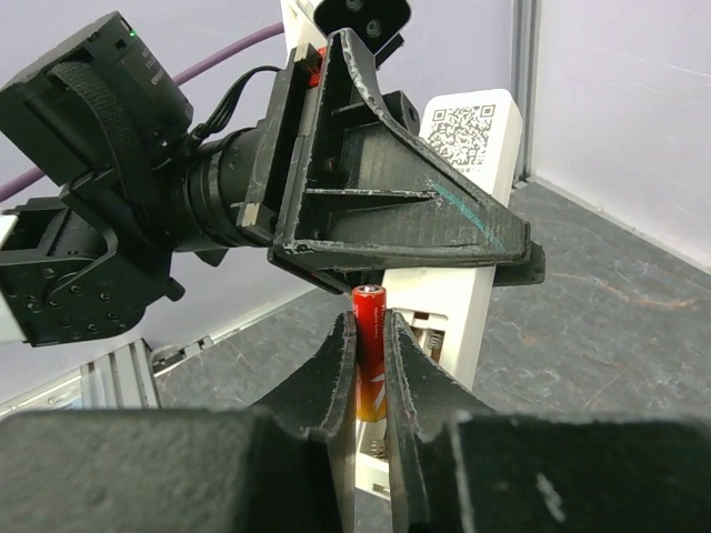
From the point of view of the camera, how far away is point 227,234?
0.769 ft

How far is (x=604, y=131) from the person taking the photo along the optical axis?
712 millimetres

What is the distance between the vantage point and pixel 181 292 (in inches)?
11.02

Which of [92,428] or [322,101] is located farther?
[322,101]

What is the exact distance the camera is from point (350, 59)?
192 millimetres

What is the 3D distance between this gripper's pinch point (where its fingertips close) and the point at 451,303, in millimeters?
29

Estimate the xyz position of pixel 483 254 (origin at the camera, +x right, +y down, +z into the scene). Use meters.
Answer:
(0.041, -0.004, 0.151)

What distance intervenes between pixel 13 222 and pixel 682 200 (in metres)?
0.749

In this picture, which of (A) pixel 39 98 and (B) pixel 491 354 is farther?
(B) pixel 491 354

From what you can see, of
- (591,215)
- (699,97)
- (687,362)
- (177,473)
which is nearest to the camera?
(177,473)

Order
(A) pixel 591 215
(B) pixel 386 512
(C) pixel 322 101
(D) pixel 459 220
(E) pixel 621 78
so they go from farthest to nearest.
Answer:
(A) pixel 591 215 → (E) pixel 621 78 → (B) pixel 386 512 → (C) pixel 322 101 → (D) pixel 459 220

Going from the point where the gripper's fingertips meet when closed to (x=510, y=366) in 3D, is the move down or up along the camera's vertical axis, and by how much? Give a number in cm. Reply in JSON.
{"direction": "down", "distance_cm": 10.5}

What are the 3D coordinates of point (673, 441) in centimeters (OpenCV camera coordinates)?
(2.2, 1.2, 3.2)

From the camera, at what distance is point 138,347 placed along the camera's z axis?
2.353 feet

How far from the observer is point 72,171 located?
8.93 inches

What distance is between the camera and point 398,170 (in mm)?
179

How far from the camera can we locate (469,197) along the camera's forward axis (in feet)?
0.527

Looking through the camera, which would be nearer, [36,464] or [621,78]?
[36,464]

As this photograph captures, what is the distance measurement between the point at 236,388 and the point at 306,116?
0.500 m

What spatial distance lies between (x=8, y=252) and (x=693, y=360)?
0.643 metres

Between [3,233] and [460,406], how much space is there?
0.267m

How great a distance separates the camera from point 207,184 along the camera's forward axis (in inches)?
8.96

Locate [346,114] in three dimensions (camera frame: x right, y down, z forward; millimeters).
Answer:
(-3, -61, 193)

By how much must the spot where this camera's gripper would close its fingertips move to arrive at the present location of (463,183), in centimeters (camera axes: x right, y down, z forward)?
(3.2, -4.6, 1.3)

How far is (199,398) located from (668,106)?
723 mm

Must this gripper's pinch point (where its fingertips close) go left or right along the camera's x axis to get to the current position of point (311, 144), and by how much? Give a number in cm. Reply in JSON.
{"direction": "left", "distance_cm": 2.2}

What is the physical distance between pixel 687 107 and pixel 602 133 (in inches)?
5.45
